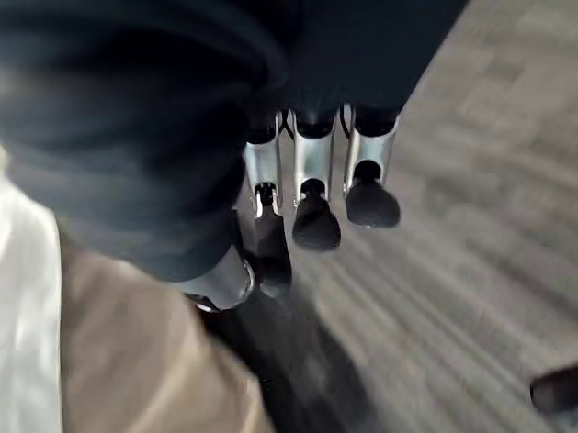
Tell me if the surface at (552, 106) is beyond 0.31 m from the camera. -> yes
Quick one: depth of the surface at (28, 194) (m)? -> around 0.064 m
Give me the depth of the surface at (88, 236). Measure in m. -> around 0.075 m
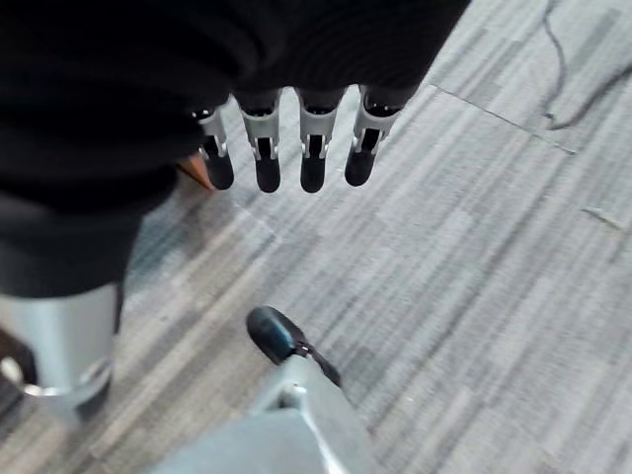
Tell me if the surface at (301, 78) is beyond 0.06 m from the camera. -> yes
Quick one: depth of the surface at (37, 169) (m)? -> around 0.070 m
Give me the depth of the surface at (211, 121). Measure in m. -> around 0.143 m
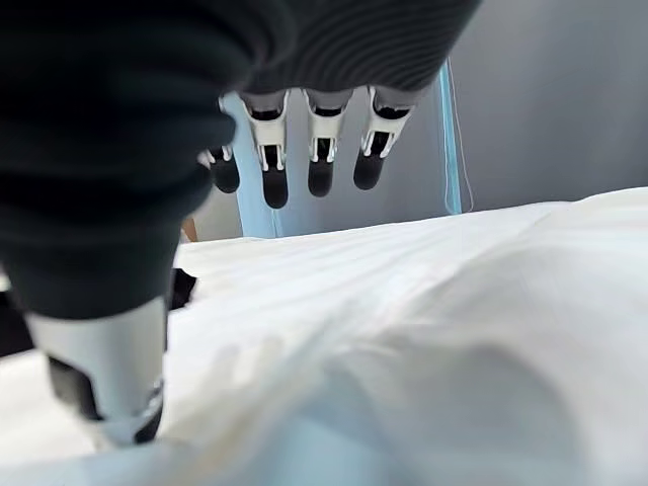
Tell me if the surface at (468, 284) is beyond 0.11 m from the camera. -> yes
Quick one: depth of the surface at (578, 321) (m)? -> around 0.164 m
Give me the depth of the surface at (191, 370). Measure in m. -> around 0.196 m
